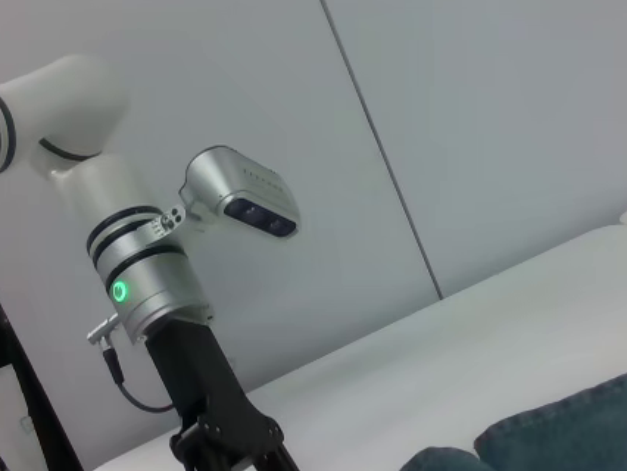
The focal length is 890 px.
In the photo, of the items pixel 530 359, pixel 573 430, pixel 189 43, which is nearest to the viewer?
pixel 573 430

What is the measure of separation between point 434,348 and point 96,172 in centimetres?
34.9

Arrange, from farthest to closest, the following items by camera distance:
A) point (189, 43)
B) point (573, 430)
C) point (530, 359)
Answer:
1. point (189, 43)
2. point (530, 359)
3. point (573, 430)

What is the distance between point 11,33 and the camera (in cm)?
81.1

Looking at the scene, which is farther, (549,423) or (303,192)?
(303,192)

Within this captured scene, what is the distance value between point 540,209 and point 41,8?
1.759ft

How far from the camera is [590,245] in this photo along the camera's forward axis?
2.946 ft

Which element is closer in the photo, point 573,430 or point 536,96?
point 573,430

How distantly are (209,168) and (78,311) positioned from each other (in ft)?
1.098

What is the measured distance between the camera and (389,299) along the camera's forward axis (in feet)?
3.046

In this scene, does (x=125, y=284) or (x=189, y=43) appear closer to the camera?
(x=125, y=284)

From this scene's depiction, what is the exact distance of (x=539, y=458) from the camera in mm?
553

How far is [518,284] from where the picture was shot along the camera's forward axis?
873 millimetres

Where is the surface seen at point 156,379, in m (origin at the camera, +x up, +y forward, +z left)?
(-0.143, 0.896, 0.156)

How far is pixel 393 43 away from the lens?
0.881m

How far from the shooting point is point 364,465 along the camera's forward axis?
0.642 metres

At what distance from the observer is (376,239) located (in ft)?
3.000

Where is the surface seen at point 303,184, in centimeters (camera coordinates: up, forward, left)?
(5.1, 88.9, 1.0)

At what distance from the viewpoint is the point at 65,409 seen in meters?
0.883

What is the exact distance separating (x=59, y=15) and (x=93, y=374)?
0.342 m

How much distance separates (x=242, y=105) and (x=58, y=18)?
0.608 feet

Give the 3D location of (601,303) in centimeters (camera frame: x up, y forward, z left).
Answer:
(-5.7, 74.7, -24.0)

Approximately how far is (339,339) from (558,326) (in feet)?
0.839
